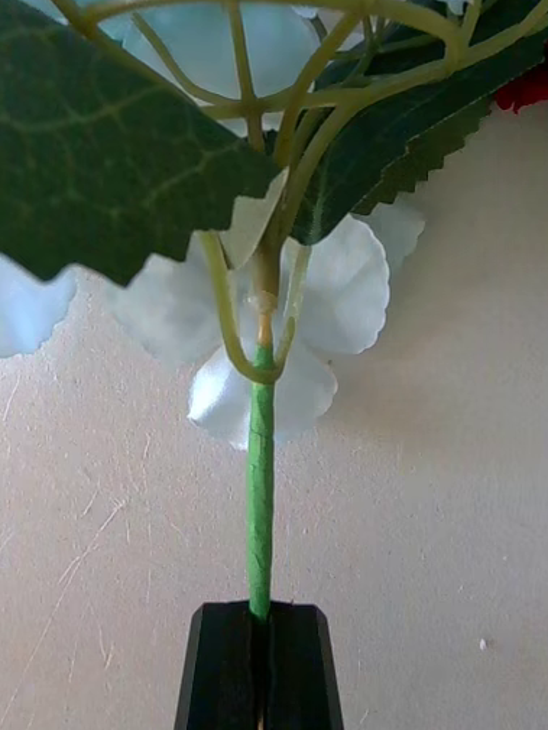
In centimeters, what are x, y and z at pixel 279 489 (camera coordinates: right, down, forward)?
(0.1, 2.8, 13.2)

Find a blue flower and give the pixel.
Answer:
(260, 480)

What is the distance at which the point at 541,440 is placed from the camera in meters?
0.136

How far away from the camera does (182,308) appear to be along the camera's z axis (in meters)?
0.113

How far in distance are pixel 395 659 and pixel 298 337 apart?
0.250ft

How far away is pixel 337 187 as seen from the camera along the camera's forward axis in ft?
0.305

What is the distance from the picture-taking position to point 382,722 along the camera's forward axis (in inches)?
5.10

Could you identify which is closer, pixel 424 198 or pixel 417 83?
pixel 417 83

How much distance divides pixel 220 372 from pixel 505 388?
0.228 feet

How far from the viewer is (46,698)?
4.95 inches

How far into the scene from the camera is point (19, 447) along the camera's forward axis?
0.425 ft

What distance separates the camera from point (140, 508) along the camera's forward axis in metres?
0.130

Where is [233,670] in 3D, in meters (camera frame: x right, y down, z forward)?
(-0.006, 0.046, 0.088)

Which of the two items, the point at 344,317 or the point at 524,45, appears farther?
the point at 344,317

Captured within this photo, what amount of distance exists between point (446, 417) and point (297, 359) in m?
0.041

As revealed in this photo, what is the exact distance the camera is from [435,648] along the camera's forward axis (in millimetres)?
131

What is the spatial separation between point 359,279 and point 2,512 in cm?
9.5
